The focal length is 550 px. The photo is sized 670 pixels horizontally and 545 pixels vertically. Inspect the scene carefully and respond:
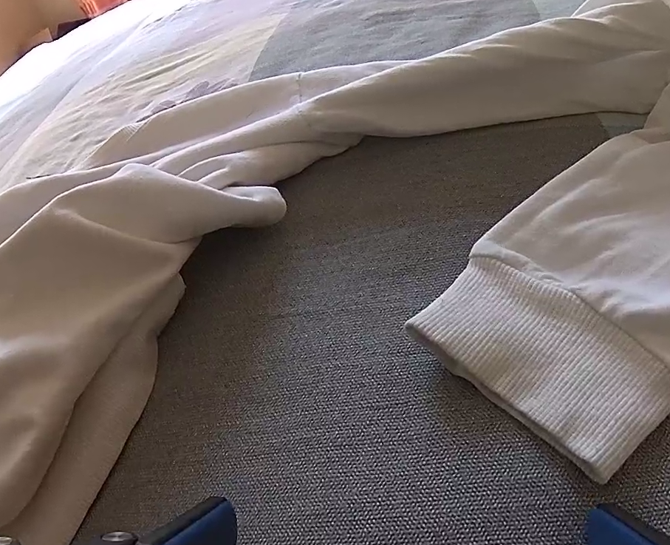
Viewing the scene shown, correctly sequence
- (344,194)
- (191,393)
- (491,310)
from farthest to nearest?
(344,194) > (191,393) > (491,310)

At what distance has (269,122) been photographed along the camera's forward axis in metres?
0.283

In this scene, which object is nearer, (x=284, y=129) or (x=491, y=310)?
(x=491, y=310)

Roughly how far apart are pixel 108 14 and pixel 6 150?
969 mm

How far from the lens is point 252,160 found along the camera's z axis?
27.2 cm

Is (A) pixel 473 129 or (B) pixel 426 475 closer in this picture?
(B) pixel 426 475

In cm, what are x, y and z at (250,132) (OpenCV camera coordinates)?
(-4.5, -7.4, 28.3)

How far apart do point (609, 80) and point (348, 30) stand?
0.271m

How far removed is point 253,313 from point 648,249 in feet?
0.526

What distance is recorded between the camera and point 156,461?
0.196 m

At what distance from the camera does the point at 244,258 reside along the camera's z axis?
0.262 m

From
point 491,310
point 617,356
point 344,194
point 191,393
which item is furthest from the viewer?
point 344,194

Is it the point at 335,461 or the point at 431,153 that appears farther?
the point at 431,153

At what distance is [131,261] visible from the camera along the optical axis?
0.220 m

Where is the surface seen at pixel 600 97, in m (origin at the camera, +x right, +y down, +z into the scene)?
(0.132, -0.097, 0.253)

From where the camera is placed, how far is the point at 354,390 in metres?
0.188

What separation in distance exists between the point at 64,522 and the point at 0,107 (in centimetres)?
105.9

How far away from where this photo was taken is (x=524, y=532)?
0.441ft

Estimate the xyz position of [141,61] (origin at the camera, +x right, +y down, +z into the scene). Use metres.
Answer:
(-0.252, -0.278, 0.644)

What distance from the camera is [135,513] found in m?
0.183

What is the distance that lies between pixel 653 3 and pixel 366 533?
0.848 ft

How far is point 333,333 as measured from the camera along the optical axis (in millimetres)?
211
